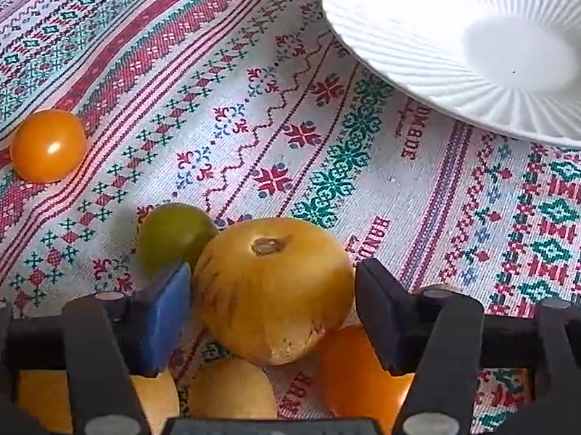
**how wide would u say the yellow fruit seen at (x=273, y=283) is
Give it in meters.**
0.046 m

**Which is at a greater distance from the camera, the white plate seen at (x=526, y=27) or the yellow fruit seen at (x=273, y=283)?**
the white plate

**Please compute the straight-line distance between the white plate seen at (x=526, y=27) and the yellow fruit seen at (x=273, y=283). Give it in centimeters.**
21.2 cm

